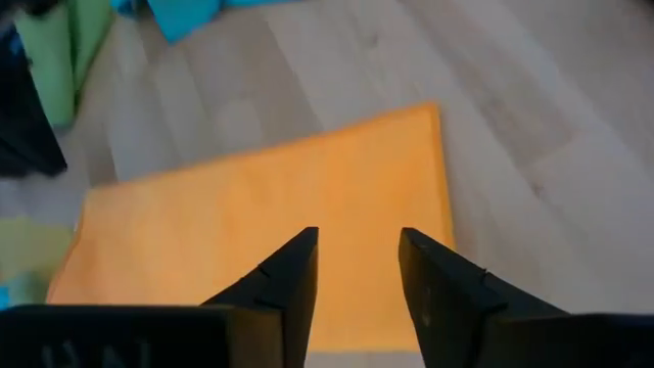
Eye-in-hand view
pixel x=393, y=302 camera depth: 0.21 m
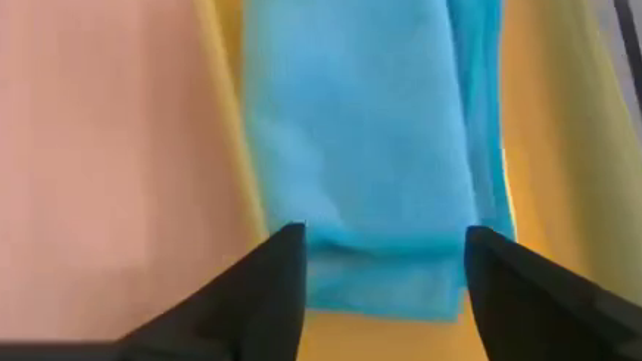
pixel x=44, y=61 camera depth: 0.21 m
